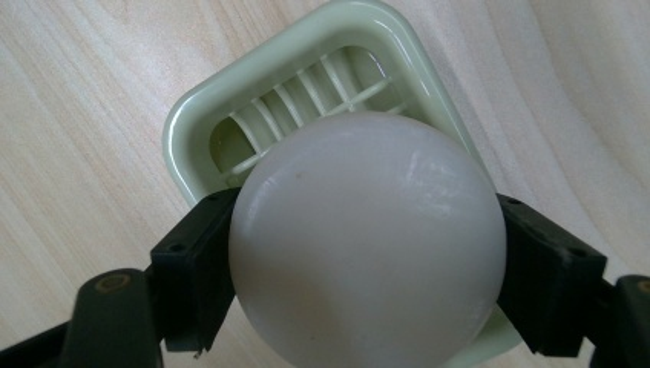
* **distance from camera to the spot at pixel (488, 267):** 75 mm.
* **depth to the spot at pixel (373, 108):** 115 mm.
* **depth of the spot at pixel (575, 158):** 124 mm.
* **Euclidean distance the spot at pixel (373, 108) to the spot at pixel (488, 267):** 63 mm.
